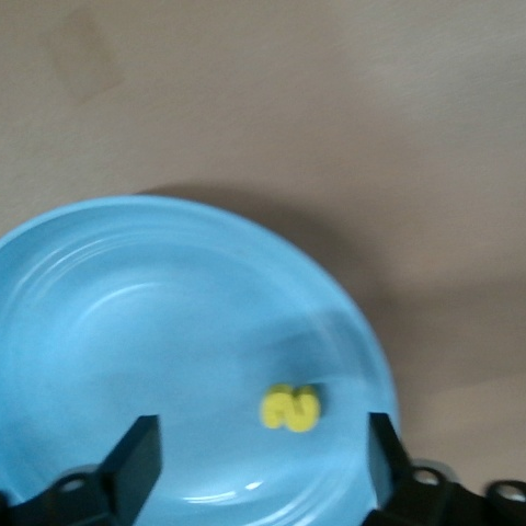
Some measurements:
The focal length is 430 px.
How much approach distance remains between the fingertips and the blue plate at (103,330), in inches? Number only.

1.1

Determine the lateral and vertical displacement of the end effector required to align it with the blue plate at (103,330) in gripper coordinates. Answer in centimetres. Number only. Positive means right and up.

-7.4, 3.2

